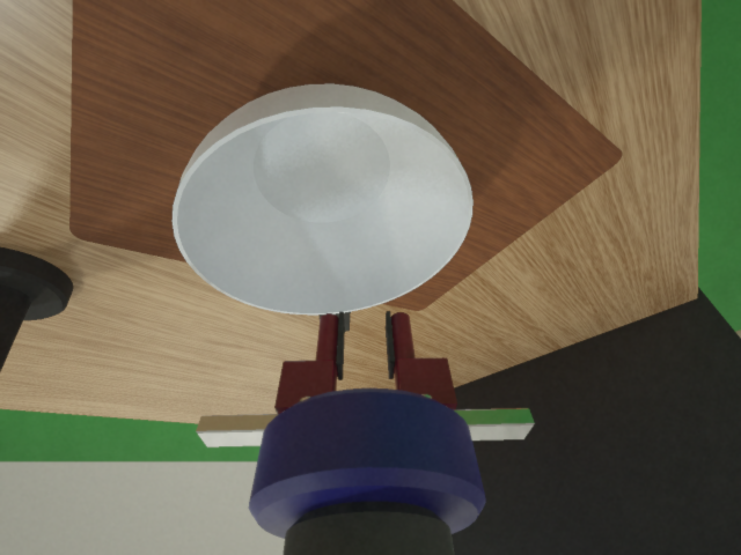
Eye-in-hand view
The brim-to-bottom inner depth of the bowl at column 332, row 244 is 69 mm.
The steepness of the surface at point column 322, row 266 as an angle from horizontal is 56°.
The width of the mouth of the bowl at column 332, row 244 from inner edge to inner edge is 179 mm.
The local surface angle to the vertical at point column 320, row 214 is 90°.
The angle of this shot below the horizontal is 34°.
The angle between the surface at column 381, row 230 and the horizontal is 46°.
